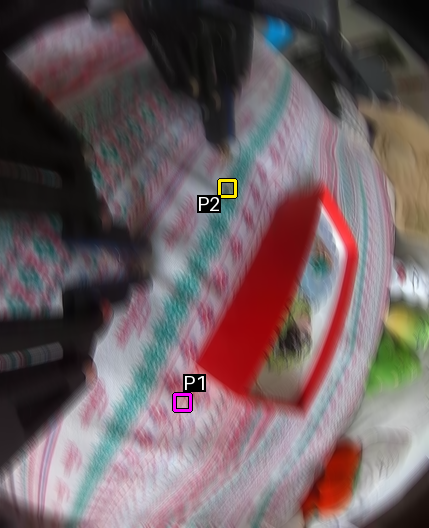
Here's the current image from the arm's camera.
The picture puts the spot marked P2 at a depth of 156 millimeters.
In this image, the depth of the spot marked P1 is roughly 129 millimeters.
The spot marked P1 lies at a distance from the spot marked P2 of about 172 millimeters.
